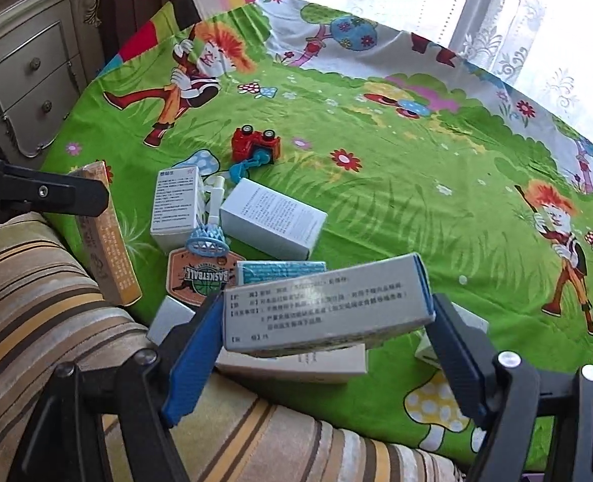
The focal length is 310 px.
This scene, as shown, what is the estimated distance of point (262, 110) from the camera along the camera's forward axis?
0.396 meters

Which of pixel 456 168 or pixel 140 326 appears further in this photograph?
pixel 456 168

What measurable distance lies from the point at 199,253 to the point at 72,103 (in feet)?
2.144

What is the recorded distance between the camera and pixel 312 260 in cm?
27.8

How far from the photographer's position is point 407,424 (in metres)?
0.203

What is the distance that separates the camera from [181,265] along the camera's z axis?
0.795 ft

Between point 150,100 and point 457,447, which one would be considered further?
point 150,100

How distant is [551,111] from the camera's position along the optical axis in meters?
0.460

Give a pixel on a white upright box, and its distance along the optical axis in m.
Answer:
[178,208], 0.245 m

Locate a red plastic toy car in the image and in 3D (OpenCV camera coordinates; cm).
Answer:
(254, 144), at (-4.5, -10.0, 31.5)

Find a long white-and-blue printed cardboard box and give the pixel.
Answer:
(326, 308)

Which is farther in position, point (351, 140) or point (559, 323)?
point (351, 140)

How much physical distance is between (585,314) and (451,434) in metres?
0.248

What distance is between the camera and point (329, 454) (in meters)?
0.157

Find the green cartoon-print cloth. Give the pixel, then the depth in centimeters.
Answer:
[425, 210], 32.3 centimeters

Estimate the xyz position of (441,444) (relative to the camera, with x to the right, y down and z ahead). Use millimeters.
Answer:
(109, 168, 193)

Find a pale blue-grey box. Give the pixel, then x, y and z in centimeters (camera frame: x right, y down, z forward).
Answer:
[273, 218], at (-1.9, -1.8, 25.4)

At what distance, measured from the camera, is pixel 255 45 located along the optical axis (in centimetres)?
47.7

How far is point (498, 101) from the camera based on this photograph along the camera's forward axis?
1.485 feet

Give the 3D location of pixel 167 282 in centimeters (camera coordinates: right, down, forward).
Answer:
(-10.5, 3.5, 23.7)

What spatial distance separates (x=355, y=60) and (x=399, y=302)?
0.558 meters

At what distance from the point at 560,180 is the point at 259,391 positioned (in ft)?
1.839

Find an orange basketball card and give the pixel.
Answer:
[201, 276]
